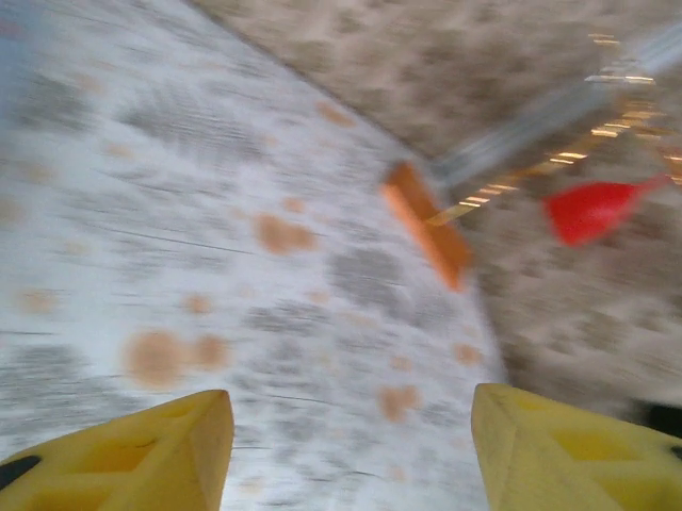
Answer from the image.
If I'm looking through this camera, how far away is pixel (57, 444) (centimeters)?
Approximately 6.8 cm.
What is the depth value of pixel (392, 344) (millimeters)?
Approximately 493 mm.
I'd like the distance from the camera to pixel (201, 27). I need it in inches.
Approximately 17.9 in.
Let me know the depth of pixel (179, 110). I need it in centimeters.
Approximately 38.1 cm.
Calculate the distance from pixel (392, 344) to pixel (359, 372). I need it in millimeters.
Approximately 79 mm.
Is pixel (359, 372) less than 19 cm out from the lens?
Nope.
